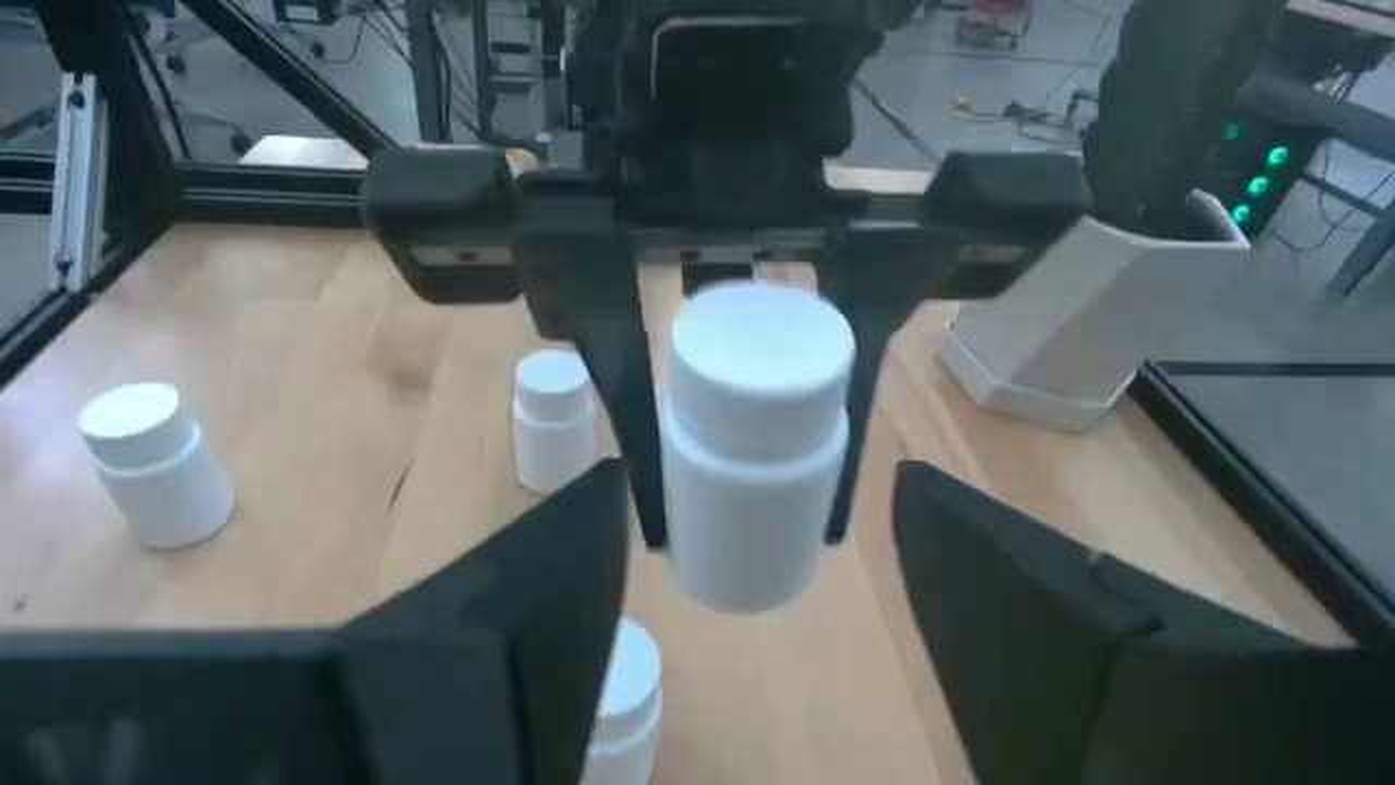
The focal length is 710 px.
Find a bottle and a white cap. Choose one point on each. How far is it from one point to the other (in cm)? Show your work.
Bottle: at (753, 406), depth ≈ 12.8 cm
White cap: at (763, 336), depth ≈ 13.6 cm
Offset across the image ≈ 1.3 cm
Depth offset = 13.6 - 12.8 = 0.8 cm
Distance = √(offset across the image² + depth offset²) = √(1.3² + 0.8²) = 1.5 cm
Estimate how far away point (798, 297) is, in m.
0.15
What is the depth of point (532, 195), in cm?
17.5
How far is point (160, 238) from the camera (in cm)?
53.5
